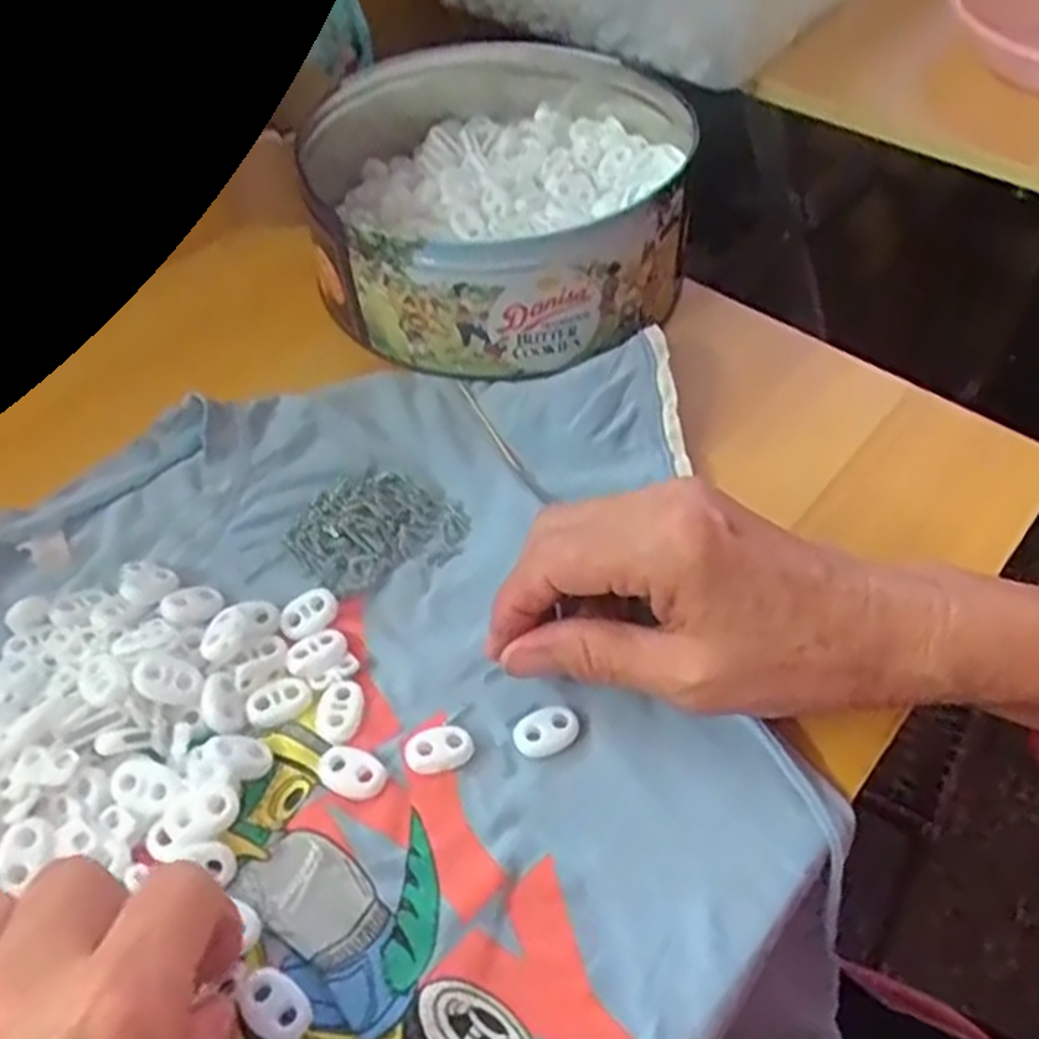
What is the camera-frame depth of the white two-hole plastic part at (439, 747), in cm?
31.0
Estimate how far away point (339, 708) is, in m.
0.317
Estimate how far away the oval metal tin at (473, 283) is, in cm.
47.7
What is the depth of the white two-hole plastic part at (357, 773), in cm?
30.5
